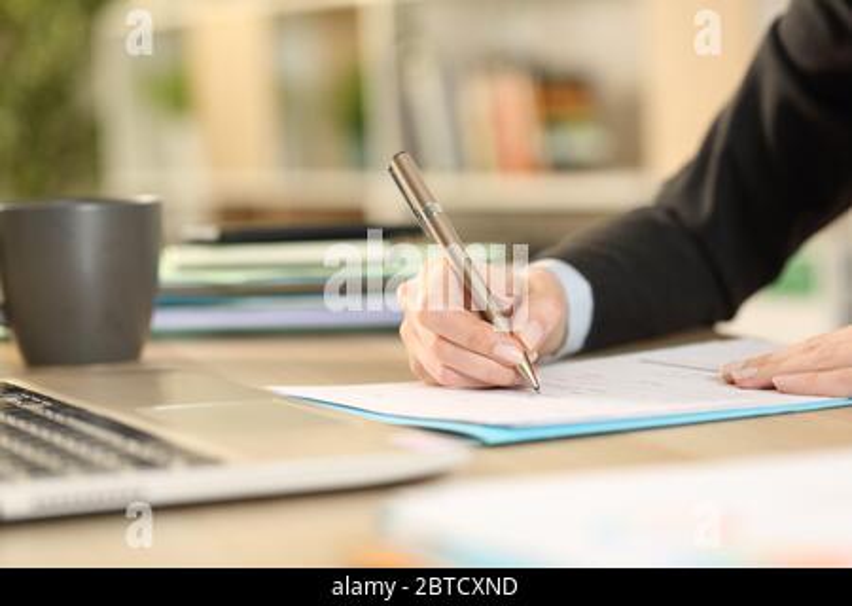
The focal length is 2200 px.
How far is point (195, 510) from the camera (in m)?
0.93
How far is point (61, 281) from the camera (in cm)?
129.6
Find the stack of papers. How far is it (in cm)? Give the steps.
Position in the image: (273, 288)
Endpoints: (161, 292), (415, 269)
Apparent size = sqrt((415 - 161)^2 + (292 - 269)^2) = 255 px
True size: about 17.0 cm
Distance = focal length * true size / apparent size = 2200 * 17.0 / 255 = 146.7 cm
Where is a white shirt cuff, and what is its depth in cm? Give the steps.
Position in the image: (574, 303)
Endpoints: (565, 262), (580, 349)
Apparent size = sqrt((580 - 565)^2 + (349 - 262)^2) = 88 px
True size: about 5.3 cm
Distance = focal length * true size / apparent size = 2200 * 5.3 / 88 = 132.5 cm
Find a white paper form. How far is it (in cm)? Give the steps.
Position in the image: (578, 389)
Endpoints: (275, 389), (816, 400)
Apparent size = sqrt((816 - 275)^2 + (400 - 389)^2) = 541 px
True size: about 28.1 cm
Distance = focal length * true size / apparent size = 2200 * 28.1 / 541 = 114.3 cm
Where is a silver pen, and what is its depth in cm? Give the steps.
Position in the image: (453, 250)
Endpoints: (394, 156), (540, 389)
Apparent size = sqrt((540 - 394)^2 + (389 - 156)^2) = 275 px
True size: about 14.9 cm
Distance = focal length * true size / apparent size = 2200 * 14.9 / 275 = 119.2 cm
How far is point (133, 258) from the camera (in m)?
1.31
